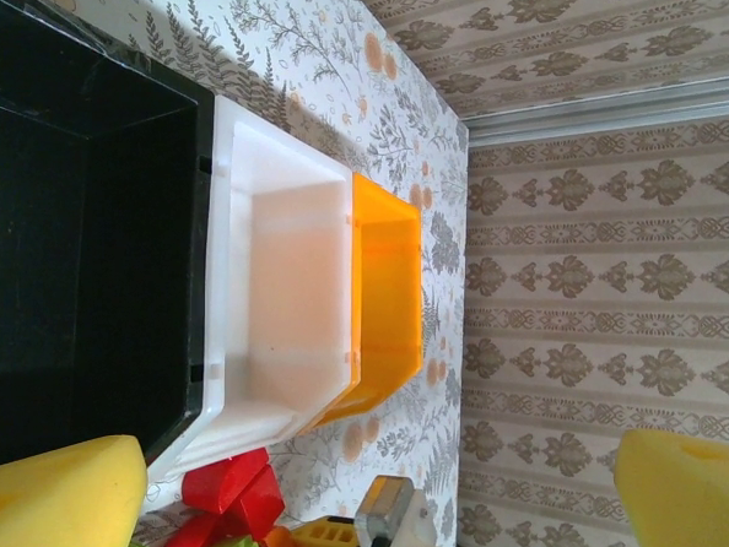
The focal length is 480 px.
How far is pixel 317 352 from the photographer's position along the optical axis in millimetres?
319

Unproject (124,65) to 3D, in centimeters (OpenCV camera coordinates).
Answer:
(-8.7, -7.5, 17.3)

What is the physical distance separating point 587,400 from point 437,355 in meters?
0.26

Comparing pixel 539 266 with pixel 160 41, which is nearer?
pixel 160 41

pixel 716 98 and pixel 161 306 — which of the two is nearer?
pixel 161 306

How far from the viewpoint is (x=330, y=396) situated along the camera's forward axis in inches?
12.02

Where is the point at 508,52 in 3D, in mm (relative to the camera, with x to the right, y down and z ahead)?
(185, -284, 610)

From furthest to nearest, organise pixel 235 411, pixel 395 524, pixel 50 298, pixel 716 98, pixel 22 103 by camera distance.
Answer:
pixel 716 98, pixel 235 411, pixel 395 524, pixel 50 298, pixel 22 103

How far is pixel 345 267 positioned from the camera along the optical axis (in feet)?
1.02

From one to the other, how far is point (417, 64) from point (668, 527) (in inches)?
25.79

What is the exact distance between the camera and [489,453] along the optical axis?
2.625ft

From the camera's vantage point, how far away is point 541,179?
79.2 centimetres

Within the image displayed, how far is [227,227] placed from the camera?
219mm

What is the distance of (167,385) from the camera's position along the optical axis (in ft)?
0.67

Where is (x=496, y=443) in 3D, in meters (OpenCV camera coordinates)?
(0.222, 0.286, 0.796)

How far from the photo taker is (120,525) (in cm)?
8.6

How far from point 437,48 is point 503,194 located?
0.990 ft

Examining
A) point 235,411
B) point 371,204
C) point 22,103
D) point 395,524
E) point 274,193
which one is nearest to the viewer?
point 22,103

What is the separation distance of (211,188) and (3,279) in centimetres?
9.8

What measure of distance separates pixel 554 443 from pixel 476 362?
17.5 centimetres

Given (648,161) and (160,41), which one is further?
(648,161)

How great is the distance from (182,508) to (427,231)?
453 millimetres

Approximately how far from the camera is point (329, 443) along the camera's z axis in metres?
0.43
